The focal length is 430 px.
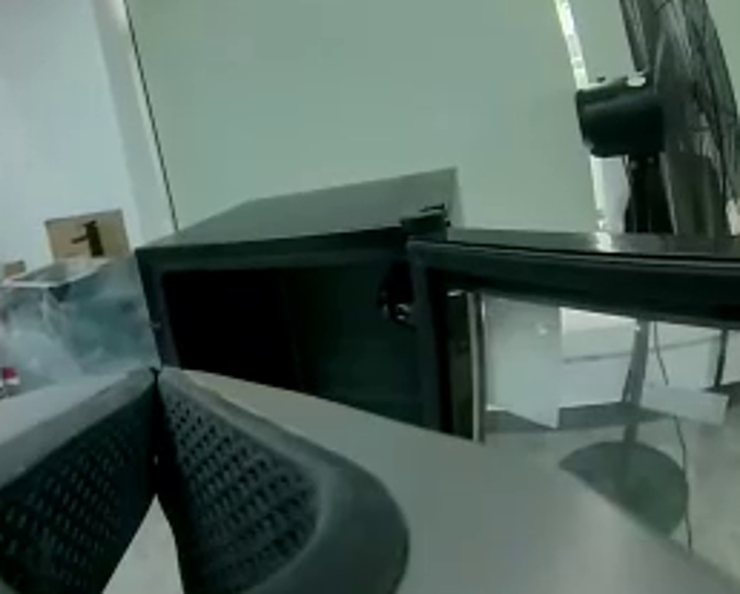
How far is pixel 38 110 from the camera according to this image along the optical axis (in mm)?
1666

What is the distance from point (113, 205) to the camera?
5.822 ft

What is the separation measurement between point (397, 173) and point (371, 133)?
18.2 centimetres

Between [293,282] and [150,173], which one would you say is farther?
[150,173]

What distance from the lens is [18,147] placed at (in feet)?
5.862

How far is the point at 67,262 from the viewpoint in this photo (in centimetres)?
181.5

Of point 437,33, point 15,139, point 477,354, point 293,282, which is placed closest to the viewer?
point 477,354

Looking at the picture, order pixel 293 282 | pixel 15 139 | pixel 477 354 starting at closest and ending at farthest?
pixel 477 354 < pixel 293 282 < pixel 15 139

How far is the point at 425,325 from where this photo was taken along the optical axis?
1.421 ft

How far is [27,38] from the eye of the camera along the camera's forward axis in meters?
1.505

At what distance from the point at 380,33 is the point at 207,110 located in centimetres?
82.2

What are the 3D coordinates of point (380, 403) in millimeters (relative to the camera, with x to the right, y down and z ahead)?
(22, 190, 854)

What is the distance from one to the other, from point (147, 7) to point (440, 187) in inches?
73.49

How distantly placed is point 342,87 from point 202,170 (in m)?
0.760

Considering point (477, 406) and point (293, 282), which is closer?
point (477, 406)

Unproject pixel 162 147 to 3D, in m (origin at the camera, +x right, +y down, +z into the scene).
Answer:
(-0.964, -0.702, 1.856)

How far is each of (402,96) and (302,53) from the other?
0.432 m

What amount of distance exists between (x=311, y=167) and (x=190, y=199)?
633 mm

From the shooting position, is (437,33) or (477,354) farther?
(437,33)

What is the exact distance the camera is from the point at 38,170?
5.921 feet

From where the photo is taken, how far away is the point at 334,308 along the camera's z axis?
0.816 meters

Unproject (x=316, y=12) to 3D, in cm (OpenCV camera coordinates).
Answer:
(-12.4, -107.6, 149.4)

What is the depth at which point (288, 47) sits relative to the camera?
1.567 metres
